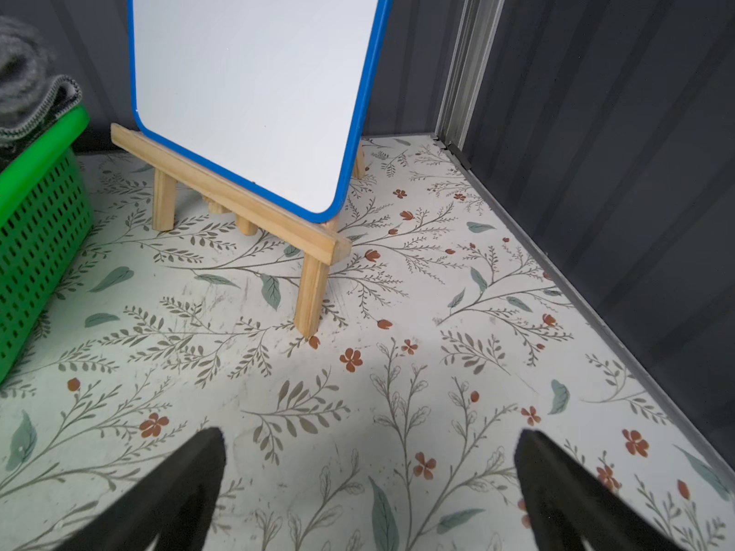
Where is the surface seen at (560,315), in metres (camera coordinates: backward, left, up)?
(-0.283, -0.181, -0.035)

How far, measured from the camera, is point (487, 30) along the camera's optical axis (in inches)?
16.66

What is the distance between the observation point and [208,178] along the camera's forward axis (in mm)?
225

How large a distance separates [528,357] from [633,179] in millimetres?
186

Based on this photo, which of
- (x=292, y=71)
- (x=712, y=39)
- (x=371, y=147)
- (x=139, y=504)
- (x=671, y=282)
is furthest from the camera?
(x=371, y=147)

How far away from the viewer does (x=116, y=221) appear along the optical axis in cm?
31.1

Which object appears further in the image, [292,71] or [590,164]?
[590,164]

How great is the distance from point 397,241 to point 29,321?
294mm

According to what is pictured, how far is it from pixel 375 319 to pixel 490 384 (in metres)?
0.101

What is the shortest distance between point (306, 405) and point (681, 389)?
1.037ft

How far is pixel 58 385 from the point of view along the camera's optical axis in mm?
207

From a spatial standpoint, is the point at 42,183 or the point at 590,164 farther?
the point at 590,164

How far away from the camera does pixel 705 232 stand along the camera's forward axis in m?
0.231

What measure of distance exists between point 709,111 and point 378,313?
0.287 m

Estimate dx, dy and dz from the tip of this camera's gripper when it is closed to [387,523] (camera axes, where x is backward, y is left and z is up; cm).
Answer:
(-7.7, -0.8, -7.9)

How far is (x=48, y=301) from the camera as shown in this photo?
24.5 centimetres

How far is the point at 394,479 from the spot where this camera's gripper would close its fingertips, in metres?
0.113

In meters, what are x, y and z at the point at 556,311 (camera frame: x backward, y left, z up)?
(-0.286, -0.179, -0.031)

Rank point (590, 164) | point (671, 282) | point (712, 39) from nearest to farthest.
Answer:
point (712, 39) < point (671, 282) < point (590, 164)

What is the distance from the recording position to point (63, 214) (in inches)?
9.76

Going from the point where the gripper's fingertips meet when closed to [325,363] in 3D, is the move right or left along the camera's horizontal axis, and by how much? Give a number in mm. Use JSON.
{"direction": "left", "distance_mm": 35}

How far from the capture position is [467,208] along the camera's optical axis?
1.262 feet

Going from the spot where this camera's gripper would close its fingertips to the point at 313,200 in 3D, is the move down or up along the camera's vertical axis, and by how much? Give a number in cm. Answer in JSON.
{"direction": "up", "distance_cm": 9.4}

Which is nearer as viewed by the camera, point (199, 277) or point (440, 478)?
point (440, 478)

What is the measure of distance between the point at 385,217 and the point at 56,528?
32.2 centimetres

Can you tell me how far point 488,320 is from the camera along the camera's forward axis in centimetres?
27.3

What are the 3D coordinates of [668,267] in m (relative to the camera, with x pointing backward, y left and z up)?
(-0.259, -0.260, 0.006)
